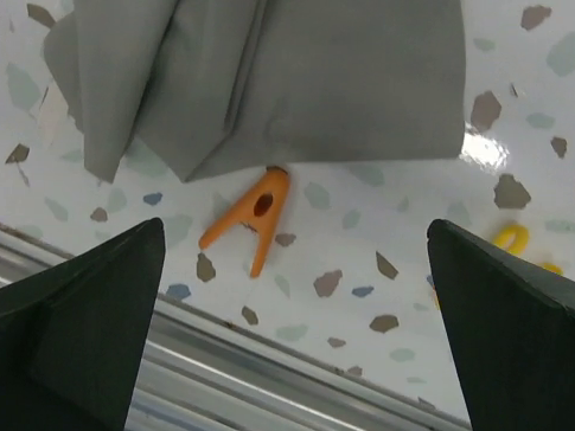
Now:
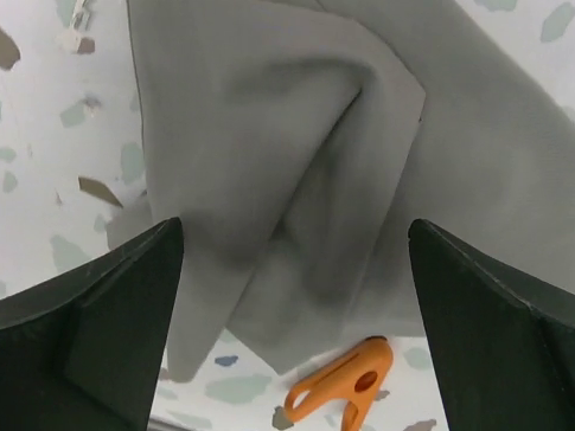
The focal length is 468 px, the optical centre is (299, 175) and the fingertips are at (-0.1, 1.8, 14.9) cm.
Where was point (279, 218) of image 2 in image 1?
[168, 20]
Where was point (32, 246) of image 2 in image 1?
out of view
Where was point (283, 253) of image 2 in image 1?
[176, 51]
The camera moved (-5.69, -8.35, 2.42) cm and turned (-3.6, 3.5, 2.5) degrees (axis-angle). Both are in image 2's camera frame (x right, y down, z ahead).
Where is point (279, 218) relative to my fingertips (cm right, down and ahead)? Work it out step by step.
Match in image 1: (168, 20)
Lens distortion: small
Without the rotation = (168, 20) rotated by (3.6, -3.5, -2.5) degrees = (125, -10)
Parallax in y = -10 - 218 = -228 px
Pixels from centre = -10 - 175 = -185 px
Depth = (focal length · move down - pixels from centre · move ahead) / parallax = (468 · (-8.35) - (-185) · 2.42) / (-228) = (-3907.8 - (-447.7)) / (-228) = -3460.1 / (-228) = 15.2 cm
Right of the camera = (x - centre x) · depth / focal length = (279 - 299) · 15.2 / 468 = -0.6 cm
Down from the camera = (y - centre y) · depth / focal length = (218 - 175) · 15.2 / 468 = 1.4 cm
Offset = (right, down, depth) - fingertips = (-0.6, 1.4, 15.2) - (-0.1, 1.8, 14.9) = (-0.5, -0.4, 0.3) cm
If I closed now, would that point be between the fingertips? yes
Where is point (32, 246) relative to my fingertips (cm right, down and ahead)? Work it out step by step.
Match in image 1: out of view, so can't triangulate
Depth by eye ≈ 18.6 cm
Right of the camera ≈ -10.8 cm
Down from the camera ≈ 2.9 cm
Offset = (right, down, depth) - fingertips = (-10.8, 2.9, 18.6) - (-0.1, 1.8, 14.9) = (-10.7, 1.1, 3.7) cm
If I closed now, would that point be between the fingertips? no
